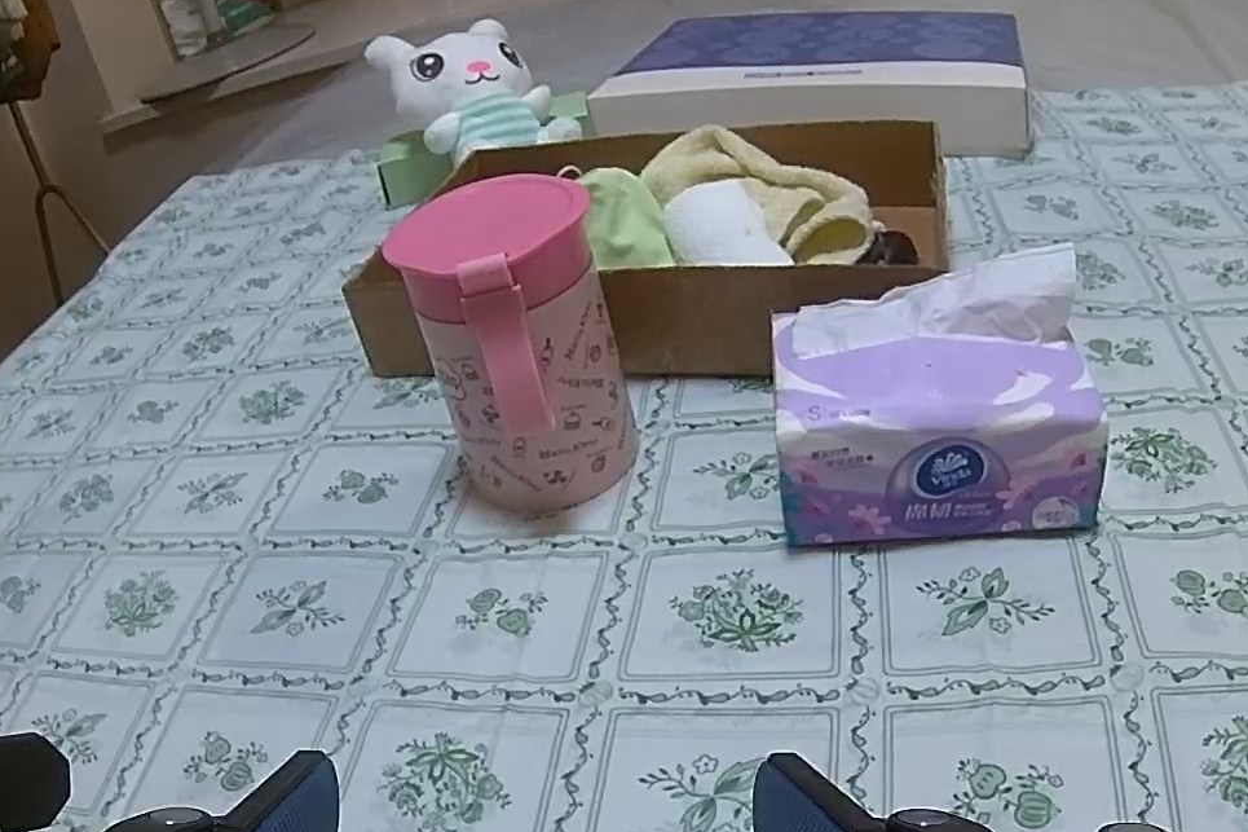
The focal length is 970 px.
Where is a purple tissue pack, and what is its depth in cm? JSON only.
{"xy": [933, 430], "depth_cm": 34.4}
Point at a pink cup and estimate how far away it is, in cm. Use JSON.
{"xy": [494, 260], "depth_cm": 36.9}
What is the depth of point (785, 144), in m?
0.600
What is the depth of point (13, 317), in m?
1.607
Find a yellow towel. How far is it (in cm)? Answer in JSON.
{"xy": [817, 214], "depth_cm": 50.2}
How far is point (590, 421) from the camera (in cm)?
44.0
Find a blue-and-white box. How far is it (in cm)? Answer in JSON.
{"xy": [753, 67], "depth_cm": 72.1}
